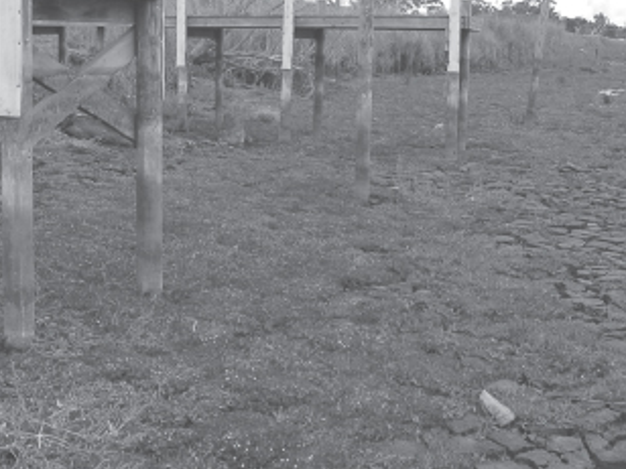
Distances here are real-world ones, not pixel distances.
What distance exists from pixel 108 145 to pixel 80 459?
1146 cm

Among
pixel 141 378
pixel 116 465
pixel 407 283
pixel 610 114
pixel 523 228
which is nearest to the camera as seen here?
pixel 116 465

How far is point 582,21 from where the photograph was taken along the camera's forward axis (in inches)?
3129

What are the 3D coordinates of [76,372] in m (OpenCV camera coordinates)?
(-1.46, 0.85, 6.64)

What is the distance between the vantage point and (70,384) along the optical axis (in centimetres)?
644

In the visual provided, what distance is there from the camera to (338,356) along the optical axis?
719 centimetres

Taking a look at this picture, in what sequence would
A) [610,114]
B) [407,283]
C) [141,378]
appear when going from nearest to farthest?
[141,378], [407,283], [610,114]

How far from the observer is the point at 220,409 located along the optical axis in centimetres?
621

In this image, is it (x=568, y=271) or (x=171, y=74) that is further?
(x=171, y=74)

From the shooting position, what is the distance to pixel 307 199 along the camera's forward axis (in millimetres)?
13180

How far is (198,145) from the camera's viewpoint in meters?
17.6

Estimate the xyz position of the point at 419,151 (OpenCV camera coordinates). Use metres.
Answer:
(1.84, -1.44, 18.45)

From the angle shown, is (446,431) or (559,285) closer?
(446,431)

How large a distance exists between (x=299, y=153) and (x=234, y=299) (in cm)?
914

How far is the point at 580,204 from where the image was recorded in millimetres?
13615

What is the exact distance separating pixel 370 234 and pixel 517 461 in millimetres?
5779

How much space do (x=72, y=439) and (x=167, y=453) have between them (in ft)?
1.78

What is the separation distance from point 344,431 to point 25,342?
2269 mm

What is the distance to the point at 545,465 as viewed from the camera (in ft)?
18.5

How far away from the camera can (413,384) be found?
6761 mm

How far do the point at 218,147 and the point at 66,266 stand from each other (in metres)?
8.62

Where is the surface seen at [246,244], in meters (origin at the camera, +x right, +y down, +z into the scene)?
(-0.65, 0.10, 10.48)

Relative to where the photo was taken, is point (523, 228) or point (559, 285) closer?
point (559, 285)
